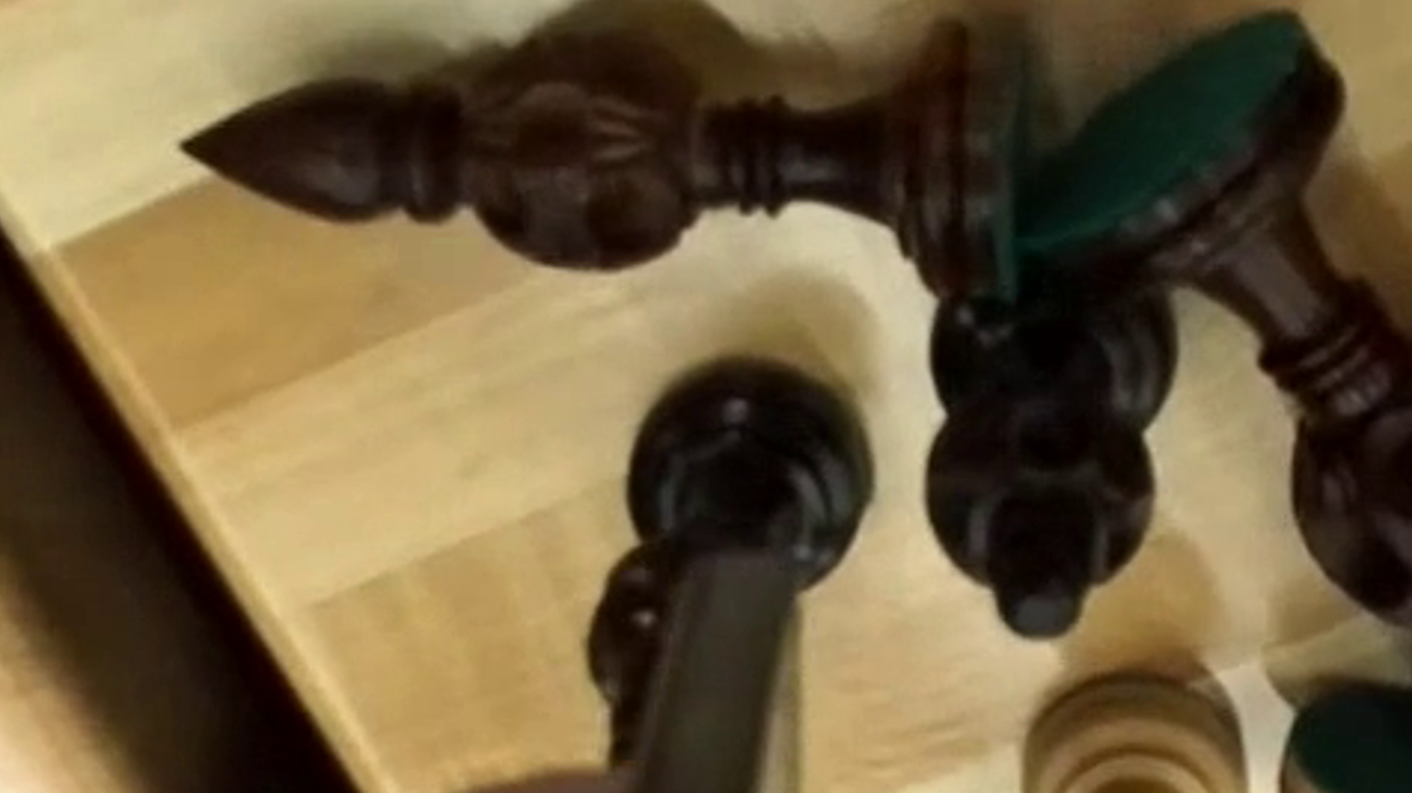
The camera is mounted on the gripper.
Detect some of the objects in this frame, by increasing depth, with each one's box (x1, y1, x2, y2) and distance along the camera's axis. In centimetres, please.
1. dark brown chess piece: [924, 294, 1174, 639]; 21.5 cm
2. dark brown chess piece: [184, 24, 1026, 297]; 22.2 cm
3. dark brown chess piece: [586, 359, 871, 710]; 24.9 cm

